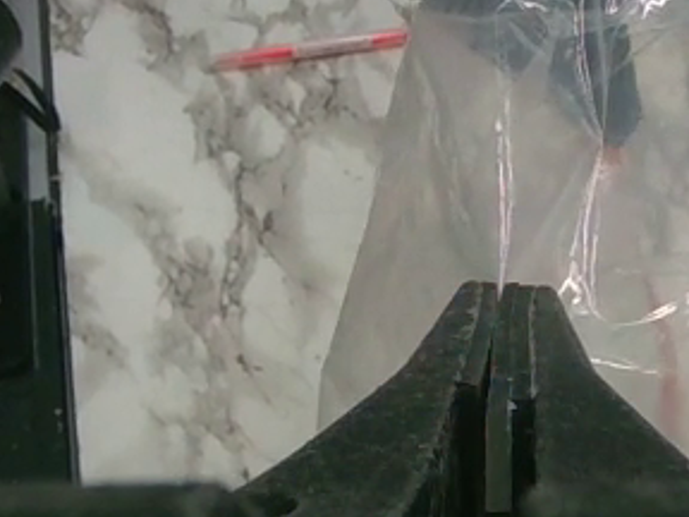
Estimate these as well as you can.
Comparing the spot at (525,379) with the spot at (56,254), the nearer to the camera is the spot at (525,379).
The actual distance between the spot at (410,475) and the spot at (283,183) is close to 19.9 inches.
The photo places the spot at (410,475) at a depth of 3.2 inches.
In this image, the depth of the spot at (242,381) is roughly 19.7 inches.
